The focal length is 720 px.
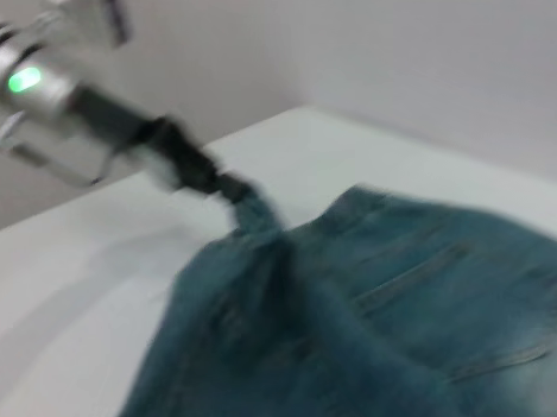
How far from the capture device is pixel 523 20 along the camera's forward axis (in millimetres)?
593

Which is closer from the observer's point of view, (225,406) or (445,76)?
(225,406)

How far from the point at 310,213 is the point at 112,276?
199mm

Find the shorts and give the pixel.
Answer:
[412,337]

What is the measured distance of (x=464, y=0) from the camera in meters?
0.64

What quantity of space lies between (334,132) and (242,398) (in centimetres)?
45.2

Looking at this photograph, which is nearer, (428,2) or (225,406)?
(225,406)

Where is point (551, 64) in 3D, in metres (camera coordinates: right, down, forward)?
(0.228, -0.120, 0.588)

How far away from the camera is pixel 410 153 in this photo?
0.77 metres

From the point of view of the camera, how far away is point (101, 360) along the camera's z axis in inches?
22.77

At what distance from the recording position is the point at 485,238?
587 millimetres

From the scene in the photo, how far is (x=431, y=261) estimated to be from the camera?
0.58 m

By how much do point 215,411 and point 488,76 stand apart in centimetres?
39.2

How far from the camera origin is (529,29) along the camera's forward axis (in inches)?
23.30

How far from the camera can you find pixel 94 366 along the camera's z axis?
57.4 cm

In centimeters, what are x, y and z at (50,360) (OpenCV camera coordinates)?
(-18.4, 12.3, 60.3)

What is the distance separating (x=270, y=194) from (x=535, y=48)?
31.1 centimetres
